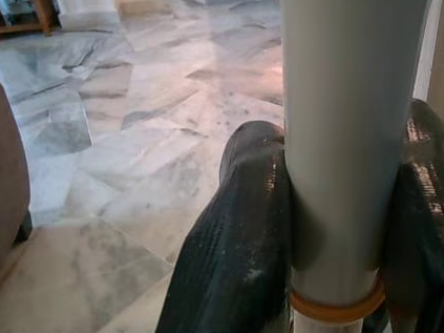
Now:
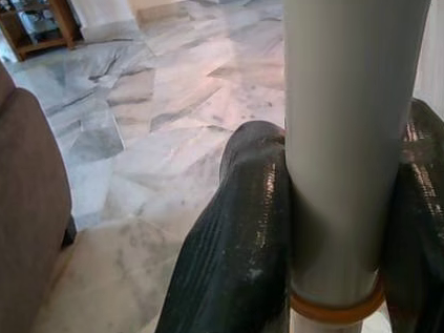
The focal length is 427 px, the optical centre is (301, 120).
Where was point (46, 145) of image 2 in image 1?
[9, 136]
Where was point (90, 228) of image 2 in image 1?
[47, 225]
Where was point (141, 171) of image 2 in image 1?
[107, 169]
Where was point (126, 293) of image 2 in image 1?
[78, 297]
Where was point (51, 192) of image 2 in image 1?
[9, 186]
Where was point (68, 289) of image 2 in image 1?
[17, 288]
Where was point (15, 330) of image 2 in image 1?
out of view
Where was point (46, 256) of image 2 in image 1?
out of view
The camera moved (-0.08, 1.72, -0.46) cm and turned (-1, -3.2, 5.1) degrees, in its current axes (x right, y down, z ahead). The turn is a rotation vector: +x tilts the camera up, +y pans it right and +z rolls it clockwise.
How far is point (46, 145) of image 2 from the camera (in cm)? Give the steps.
In image 1: (9, 136)
Lens distortion: small
With the camera's turn undone = (9, 136) rotated by (1, 3.2, -5.1) degrees = (45, 152)
Parallax in y = 152 - 145 = 7 px, too small to triangulate
Estimated depth ~ 99.6 cm
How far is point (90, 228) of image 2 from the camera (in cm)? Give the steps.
In image 1: (47, 225)
Lens distortion: small
With the camera's turn undone = (47, 225) rotated by (1, 3.2, -5.1) degrees = (89, 234)
Parallax in y = 234 - 228 = 6 px, too small to triangulate
Estimated depth ~ 116.5 cm
